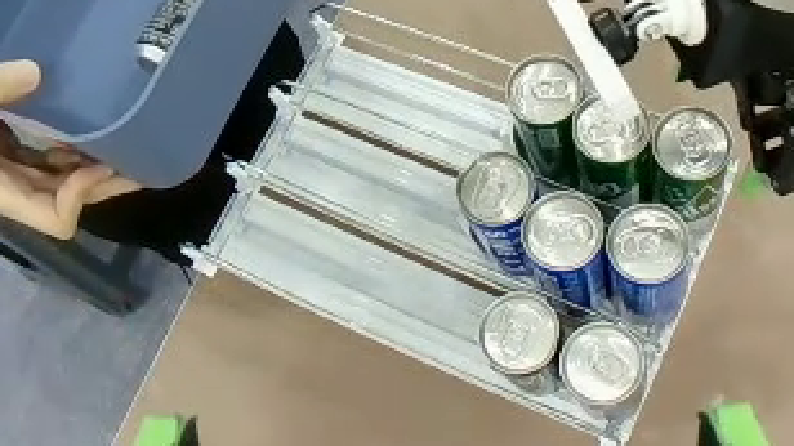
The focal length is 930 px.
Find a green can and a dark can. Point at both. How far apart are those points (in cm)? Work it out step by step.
Green can: at (612, 145), depth ≈ 58.4 cm
Dark can: at (565, 223), depth ≈ 57.1 cm
Gap across the image ≈ 5.7 cm
Depth gap = 58.4 - 57.1 = 1.3 cm
Distance = sqrt(gap across the image^2 + depth gap^2) = sqrt(5.7^2 + 1.3^2) = 5.8 cm
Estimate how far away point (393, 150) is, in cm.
76.7
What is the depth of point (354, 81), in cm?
79.8
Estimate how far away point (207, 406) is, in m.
0.71
